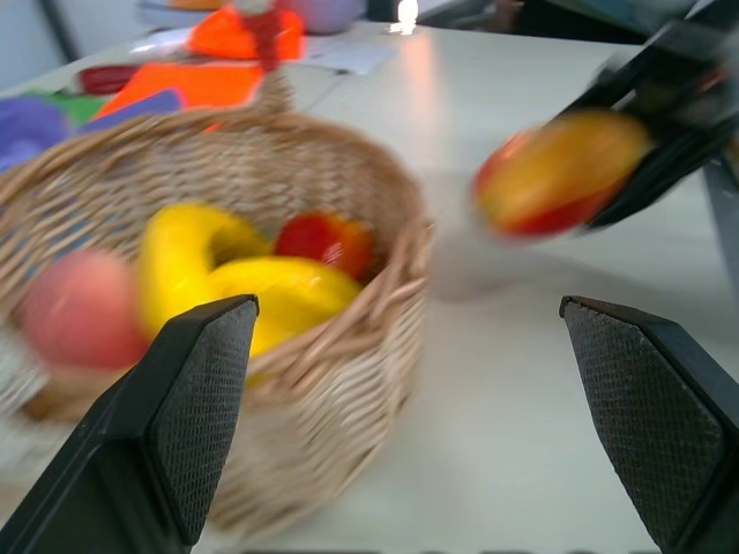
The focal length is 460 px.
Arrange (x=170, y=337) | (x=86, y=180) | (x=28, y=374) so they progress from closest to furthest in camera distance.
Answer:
(x=170, y=337) → (x=28, y=374) → (x=86, y=180)

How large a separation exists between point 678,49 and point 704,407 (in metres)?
0.20

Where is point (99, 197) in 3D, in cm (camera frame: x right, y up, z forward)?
(-14.5, 4.4, 24.4)

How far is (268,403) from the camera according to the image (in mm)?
135

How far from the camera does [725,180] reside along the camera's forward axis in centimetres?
36.4

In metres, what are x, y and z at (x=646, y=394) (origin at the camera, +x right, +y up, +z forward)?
(0.045, -0.019, 0.073)

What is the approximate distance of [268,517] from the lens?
18.1cm

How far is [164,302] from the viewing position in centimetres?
16.2

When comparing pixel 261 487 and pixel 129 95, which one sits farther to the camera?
pixel 129 95

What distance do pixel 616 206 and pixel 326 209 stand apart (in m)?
0.16

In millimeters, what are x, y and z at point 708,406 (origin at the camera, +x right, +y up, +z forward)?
(46, -17, 60)

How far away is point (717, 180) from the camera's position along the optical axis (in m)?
0.37

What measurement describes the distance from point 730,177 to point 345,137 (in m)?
0.33

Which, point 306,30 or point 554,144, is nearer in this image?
point 554,144

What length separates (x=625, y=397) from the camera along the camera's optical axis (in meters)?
0.08

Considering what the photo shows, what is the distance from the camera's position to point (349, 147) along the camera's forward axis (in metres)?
0.24

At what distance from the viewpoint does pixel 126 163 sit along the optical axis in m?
0.25

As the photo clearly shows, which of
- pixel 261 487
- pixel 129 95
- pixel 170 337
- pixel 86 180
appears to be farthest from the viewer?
pixel 129 95

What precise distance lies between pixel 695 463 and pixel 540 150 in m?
0.18

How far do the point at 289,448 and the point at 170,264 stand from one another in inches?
3.23

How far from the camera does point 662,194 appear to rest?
218 mm

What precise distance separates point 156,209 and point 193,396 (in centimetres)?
23.2

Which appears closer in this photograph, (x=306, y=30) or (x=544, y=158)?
(x=544, y=158)
